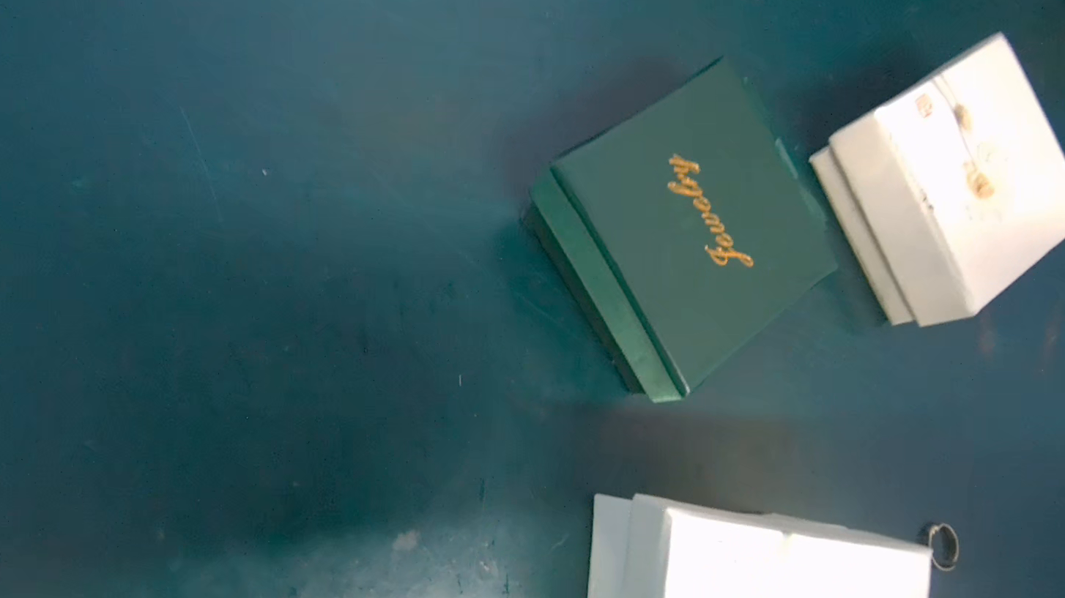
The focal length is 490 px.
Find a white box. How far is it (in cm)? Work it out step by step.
Position in the image: (953, 173)
Edge pixels: (903, 93), (1004, 288)
Apparent size = sqrt((1004 - 903)^2 + (288 - 93)^2) = 220 px
True size: about 8.5 cm
Distance from the camera = focal length * true size / apparent size = 490 * 8.5 / 220 = 18.9 cm
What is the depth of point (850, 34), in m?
0.24
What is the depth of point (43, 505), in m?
0.14
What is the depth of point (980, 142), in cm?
20.1
